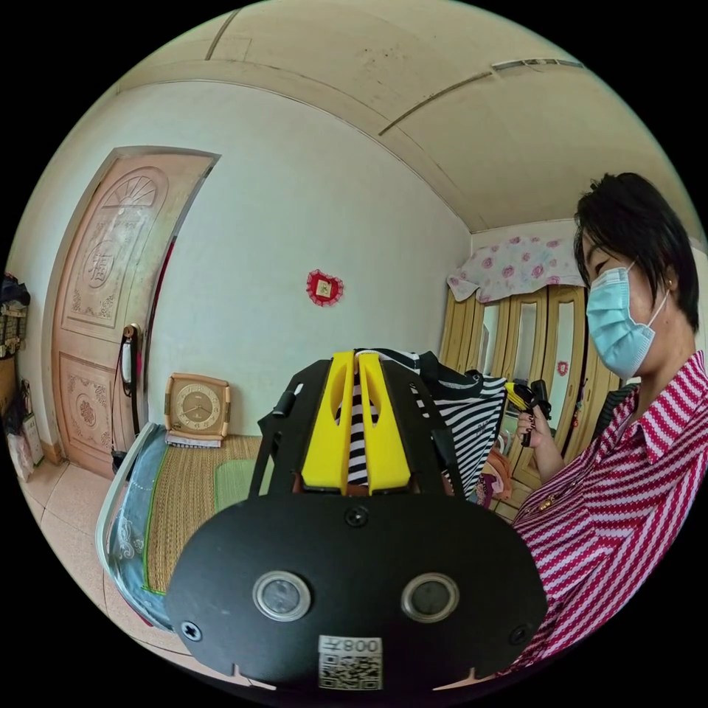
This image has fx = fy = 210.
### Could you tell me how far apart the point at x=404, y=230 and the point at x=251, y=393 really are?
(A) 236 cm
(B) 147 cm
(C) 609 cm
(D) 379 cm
A

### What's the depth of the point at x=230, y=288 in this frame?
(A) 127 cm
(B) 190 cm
A

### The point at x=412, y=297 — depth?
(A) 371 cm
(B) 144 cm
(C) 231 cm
C

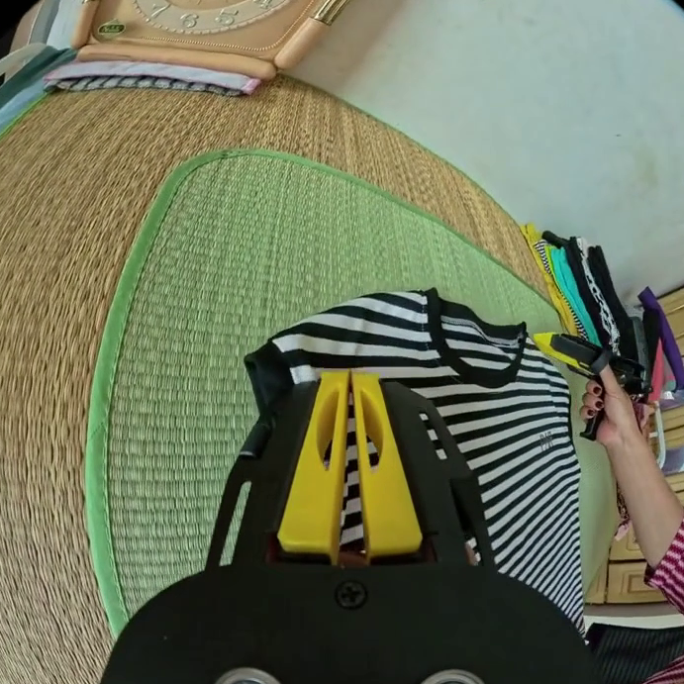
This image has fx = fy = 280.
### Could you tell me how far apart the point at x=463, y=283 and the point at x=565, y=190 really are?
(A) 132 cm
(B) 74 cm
B

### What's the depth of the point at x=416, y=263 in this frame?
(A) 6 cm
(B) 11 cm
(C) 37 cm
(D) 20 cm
C

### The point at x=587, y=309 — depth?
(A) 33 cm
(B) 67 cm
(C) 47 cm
B

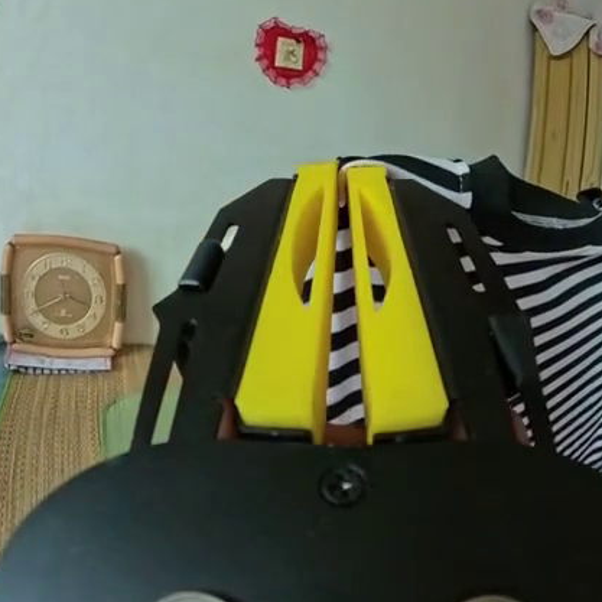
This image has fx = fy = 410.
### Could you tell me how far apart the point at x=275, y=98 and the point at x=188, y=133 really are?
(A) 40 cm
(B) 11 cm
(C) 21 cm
A

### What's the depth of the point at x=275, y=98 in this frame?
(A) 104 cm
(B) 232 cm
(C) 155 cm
C

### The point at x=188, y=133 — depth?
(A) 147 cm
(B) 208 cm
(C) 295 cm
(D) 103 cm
A

